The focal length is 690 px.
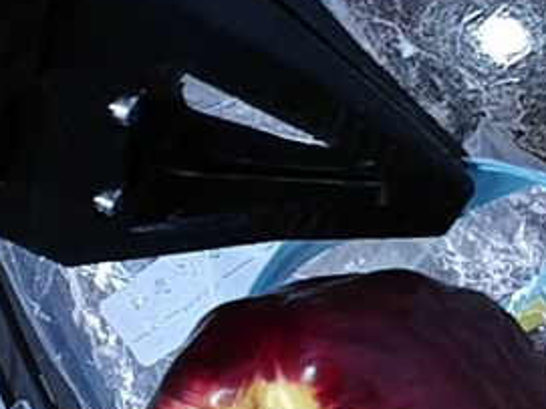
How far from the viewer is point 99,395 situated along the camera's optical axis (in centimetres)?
33.8

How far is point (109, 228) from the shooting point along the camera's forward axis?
123 mm

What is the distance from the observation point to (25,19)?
8.5cm

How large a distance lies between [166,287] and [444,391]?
0.256 m

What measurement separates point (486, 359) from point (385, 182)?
0.150 feet

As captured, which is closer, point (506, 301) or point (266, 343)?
point (266, 343)

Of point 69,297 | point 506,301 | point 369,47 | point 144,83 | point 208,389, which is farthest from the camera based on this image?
point 69,297

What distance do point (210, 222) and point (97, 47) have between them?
0.138ft

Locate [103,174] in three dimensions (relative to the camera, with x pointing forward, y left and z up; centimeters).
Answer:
(11.4, 2.9, 0.5)

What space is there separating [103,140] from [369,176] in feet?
0.155

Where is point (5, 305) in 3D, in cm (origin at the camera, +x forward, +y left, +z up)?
(38.3, 15.7, -6.0)

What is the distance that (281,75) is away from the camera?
4.09 inches

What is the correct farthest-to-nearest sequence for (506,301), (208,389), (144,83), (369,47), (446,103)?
1. (369,47)
2. (446,103)
3. (506,301)
4. (144,83)
5. (208,389)

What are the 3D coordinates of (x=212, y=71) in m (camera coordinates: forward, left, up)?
(0.102, 0.009, 0.020)

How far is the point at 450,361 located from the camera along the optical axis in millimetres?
79

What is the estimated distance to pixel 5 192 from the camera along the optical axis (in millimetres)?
119

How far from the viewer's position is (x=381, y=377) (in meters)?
0.075

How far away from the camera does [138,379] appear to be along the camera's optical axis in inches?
12.84

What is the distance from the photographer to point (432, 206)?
12.4 cm

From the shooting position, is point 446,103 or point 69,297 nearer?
point 446,103

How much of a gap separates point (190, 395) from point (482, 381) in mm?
35

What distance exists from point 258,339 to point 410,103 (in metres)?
0.057
